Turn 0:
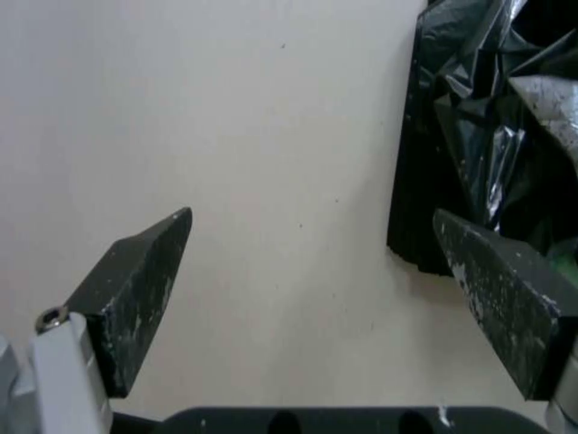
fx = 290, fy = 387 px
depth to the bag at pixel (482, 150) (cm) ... 40.0
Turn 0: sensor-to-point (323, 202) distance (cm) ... 52.5
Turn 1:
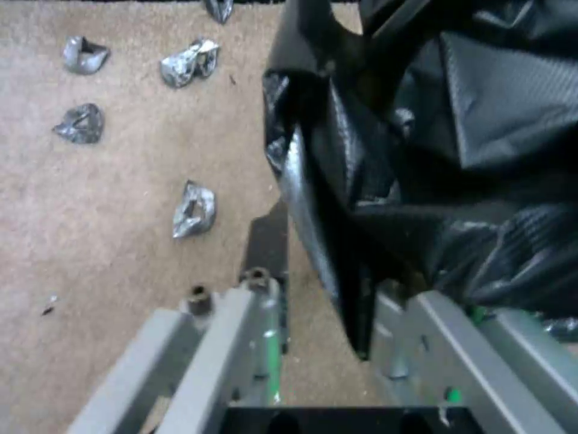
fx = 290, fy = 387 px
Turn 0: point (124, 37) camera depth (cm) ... 53.3
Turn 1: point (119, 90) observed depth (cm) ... 42.5
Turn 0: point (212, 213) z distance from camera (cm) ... 55.8
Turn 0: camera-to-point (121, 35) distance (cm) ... 53.4
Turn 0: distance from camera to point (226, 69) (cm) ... 51.7
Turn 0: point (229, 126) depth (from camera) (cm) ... 53.0
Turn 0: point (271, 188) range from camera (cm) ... 53.5
